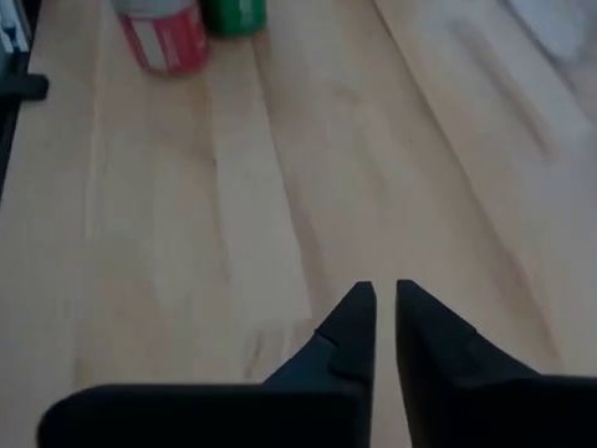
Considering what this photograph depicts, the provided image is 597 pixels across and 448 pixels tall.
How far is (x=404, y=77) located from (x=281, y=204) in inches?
7.00

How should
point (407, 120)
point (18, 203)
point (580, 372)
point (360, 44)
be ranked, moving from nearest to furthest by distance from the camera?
1. point (580, 372)
2. point (18, 203)
3. point (407, 120)
4. point (360, 44)

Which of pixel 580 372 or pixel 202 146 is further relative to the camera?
pixel 202 146

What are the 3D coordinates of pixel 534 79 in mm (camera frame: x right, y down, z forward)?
(223, -137, 361)

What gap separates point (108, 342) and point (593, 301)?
12.00 inches

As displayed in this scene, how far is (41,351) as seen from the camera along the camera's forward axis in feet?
0.801

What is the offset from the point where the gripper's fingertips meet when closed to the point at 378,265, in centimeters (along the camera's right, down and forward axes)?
(3.4, 0.8, 15.8)

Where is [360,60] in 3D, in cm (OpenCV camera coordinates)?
(5.9, -15.5, 37.8)

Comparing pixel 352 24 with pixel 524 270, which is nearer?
pixel 524 270

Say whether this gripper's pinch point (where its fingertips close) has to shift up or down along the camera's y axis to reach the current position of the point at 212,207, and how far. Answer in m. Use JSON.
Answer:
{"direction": "up", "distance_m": 0.031}

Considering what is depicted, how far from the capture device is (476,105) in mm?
344

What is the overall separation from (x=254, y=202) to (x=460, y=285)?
0.154 m

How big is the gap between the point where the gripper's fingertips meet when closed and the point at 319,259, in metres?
0.162

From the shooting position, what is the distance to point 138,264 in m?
0.272

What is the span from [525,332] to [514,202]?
101 millimetres

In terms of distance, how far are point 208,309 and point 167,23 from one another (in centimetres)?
22.4

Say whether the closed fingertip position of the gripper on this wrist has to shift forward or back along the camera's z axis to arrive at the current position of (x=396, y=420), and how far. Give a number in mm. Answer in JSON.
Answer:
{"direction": "forward", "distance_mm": 109}

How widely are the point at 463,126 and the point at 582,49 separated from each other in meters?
0.184

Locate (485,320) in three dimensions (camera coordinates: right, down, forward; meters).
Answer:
(0.118, 0.061, 0.243)

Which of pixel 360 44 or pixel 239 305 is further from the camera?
pixel 360 44

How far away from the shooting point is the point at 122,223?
0.289 metres

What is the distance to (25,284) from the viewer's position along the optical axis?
26.7 cm

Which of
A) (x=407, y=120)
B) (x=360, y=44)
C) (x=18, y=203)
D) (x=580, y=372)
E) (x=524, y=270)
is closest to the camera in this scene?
(x=580, y=372)

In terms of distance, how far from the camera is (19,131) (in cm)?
33.7

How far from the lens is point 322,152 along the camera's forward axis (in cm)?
31.8

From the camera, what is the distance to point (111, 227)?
0.288 meters

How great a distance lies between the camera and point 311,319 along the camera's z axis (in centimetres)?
24.8
